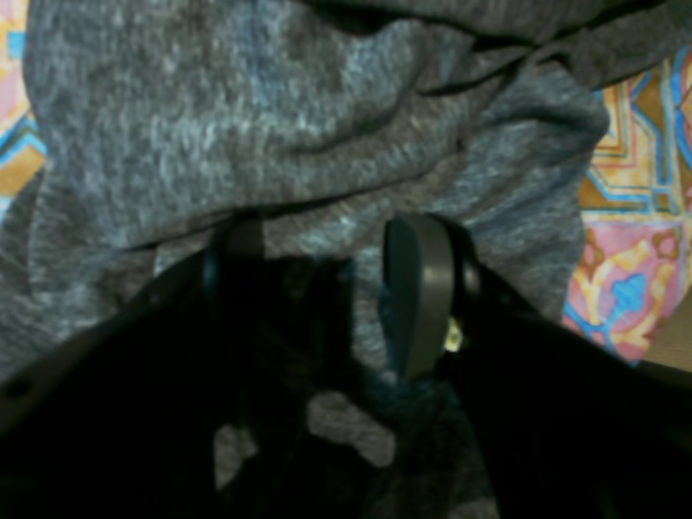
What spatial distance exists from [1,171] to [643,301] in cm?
21.4

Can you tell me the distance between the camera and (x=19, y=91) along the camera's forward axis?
10.0 centimetres

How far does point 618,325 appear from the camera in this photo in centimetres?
14.9

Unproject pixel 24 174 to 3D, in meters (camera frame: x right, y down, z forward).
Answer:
(-0.085, -0.022, 0.102)

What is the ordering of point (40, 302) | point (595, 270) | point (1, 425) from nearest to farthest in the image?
point (1, 425)
point (40, 302)
point (595, 270)

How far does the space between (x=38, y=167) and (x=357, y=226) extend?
8.7 cm

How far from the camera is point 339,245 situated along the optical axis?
11.3 centimetres

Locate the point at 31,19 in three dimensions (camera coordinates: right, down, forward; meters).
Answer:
(-0.079, -0.060, 0.096)

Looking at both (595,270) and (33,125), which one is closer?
(33,125)

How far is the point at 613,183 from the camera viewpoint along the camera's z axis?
0.149 meters

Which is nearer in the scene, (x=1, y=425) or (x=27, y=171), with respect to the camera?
(x=1, y=425)

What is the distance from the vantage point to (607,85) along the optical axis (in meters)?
0.145

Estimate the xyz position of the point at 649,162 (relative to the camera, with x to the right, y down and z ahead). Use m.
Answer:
(0.118, -0.038, 0.153)

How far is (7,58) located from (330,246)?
97 mm

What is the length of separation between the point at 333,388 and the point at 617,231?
0.400 feet

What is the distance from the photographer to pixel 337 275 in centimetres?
11.4

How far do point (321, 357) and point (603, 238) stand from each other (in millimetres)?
115

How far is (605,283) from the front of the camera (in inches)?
5.81

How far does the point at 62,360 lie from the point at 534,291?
0.119 metres

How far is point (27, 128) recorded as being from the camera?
0.101m

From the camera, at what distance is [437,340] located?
0.084 metres

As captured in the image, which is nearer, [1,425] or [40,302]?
[1,425]

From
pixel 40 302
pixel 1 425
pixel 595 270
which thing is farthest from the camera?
pixel 595 270
